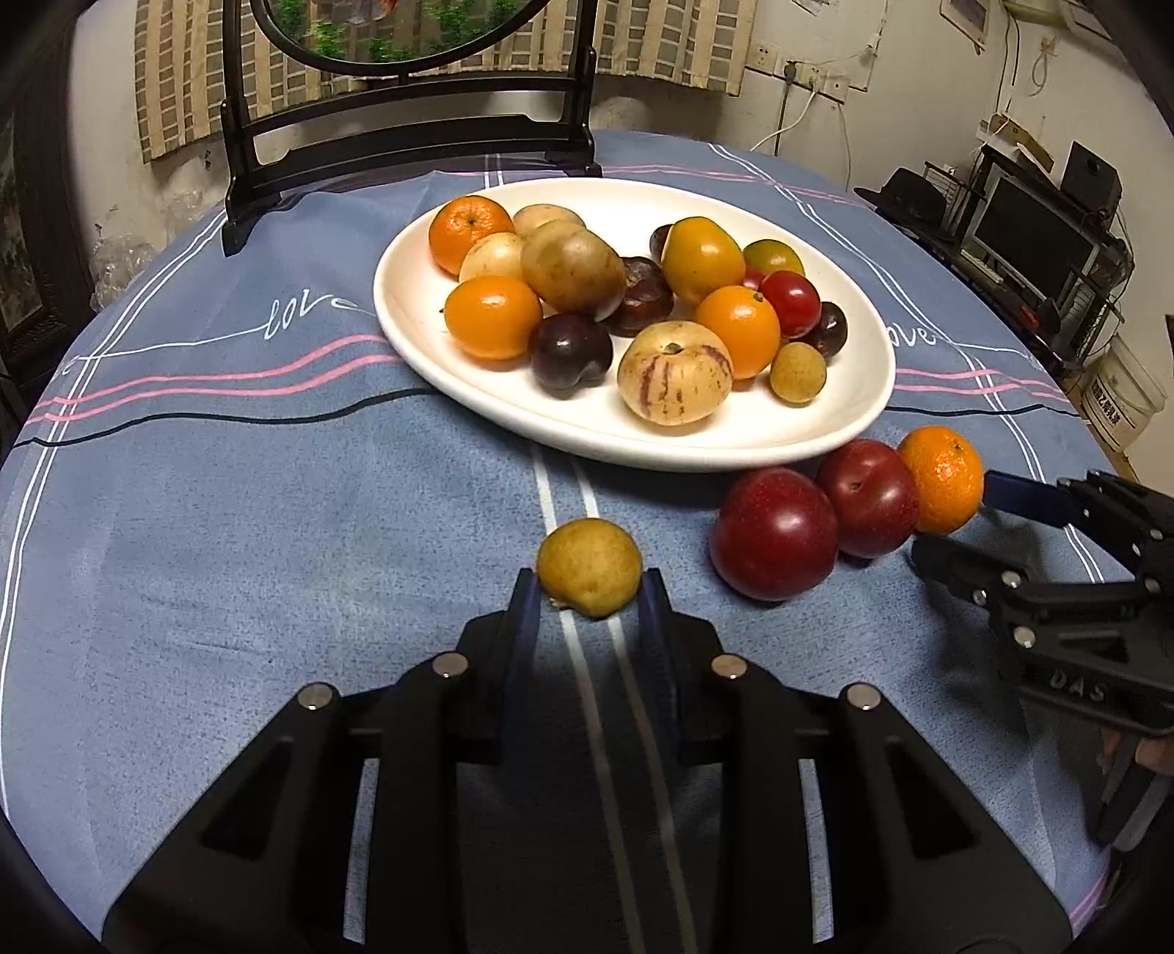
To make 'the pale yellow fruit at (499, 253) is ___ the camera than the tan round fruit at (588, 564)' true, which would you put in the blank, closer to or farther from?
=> Farther from
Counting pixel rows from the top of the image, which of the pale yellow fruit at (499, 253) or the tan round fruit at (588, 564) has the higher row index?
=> The tan round fruit
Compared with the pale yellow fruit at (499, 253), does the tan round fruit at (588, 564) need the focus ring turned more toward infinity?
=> No
